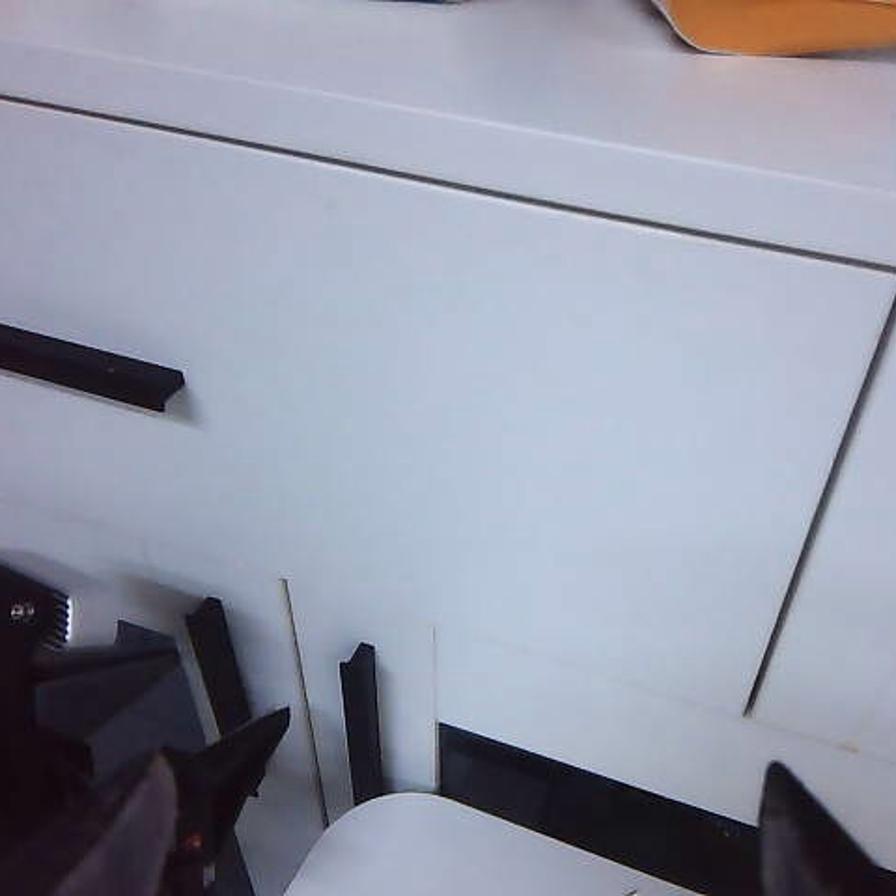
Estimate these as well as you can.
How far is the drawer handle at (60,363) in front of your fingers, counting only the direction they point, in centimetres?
21.0
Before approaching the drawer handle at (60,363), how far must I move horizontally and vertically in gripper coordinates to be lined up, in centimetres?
left 16.8; down 5.3
